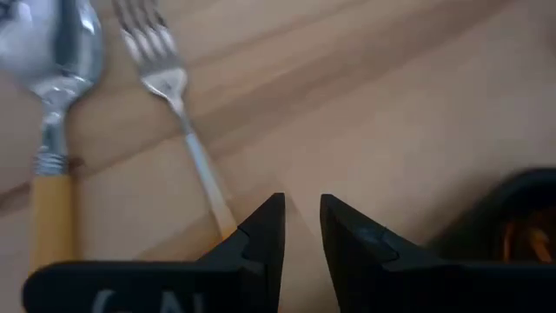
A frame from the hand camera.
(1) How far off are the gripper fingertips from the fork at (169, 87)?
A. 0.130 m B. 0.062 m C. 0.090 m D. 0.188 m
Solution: C
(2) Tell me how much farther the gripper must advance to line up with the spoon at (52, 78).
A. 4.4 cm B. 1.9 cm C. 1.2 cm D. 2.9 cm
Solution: D
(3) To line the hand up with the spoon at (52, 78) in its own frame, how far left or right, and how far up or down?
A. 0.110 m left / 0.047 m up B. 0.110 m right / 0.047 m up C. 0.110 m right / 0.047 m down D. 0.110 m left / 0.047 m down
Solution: A
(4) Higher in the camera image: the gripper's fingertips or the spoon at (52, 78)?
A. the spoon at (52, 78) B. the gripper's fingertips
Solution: A
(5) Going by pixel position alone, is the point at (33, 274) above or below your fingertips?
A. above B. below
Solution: B
